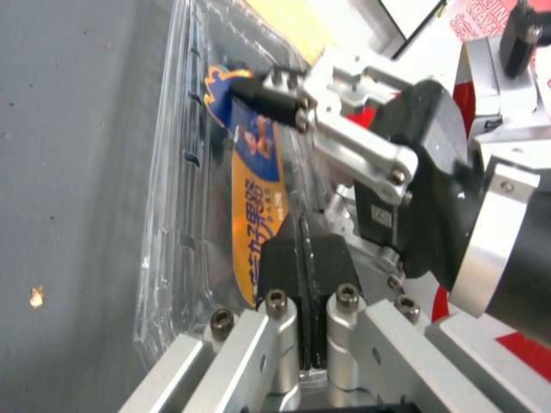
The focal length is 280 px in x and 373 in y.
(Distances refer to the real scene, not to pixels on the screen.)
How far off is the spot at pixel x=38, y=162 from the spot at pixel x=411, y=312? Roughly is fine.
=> Best guess: 14 cm.
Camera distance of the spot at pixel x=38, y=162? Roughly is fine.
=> 11 cm, roughly.
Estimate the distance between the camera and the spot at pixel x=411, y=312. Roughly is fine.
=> Around 8 cm.
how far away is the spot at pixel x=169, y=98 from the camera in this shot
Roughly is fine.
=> 18 cm from the camera.
